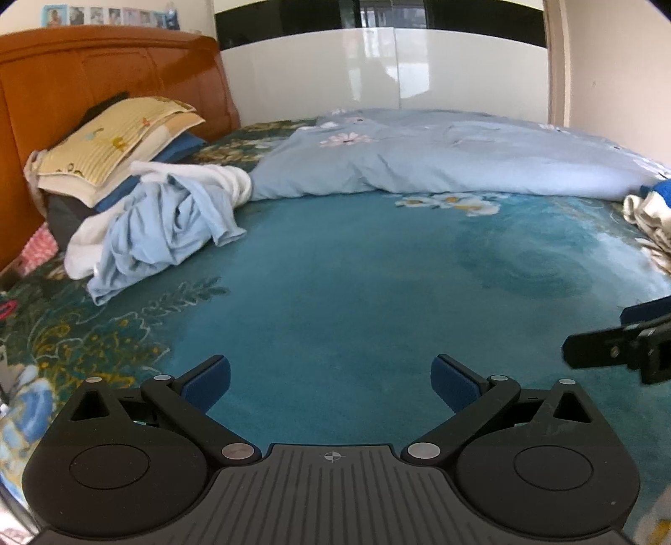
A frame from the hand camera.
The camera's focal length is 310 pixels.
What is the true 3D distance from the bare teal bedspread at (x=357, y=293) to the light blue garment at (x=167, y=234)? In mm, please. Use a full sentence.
As the crow flies, the bare teal bedspread at (x=357, y=293) to the light blue garment at (x=167, y=234) is 243mm.
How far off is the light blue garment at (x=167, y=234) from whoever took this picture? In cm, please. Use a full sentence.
The light blue garment at (x=167, y=234) lies at roughly 34.5cm from the camera.
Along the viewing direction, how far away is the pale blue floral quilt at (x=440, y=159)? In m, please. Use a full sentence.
The z-distance from the camera to the pale blue floral quilt at (x=440, y=159) is 0.482m.
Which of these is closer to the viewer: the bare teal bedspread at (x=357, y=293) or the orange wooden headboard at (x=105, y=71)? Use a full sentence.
Comparing the bare teal bedspread at (x=357, y=293) with the orange wooden headboard at (x=105, y=71), the nearer to the camera is the bare teal bedspread.
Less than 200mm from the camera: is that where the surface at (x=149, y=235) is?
No.
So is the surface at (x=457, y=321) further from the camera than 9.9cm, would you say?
Yes.
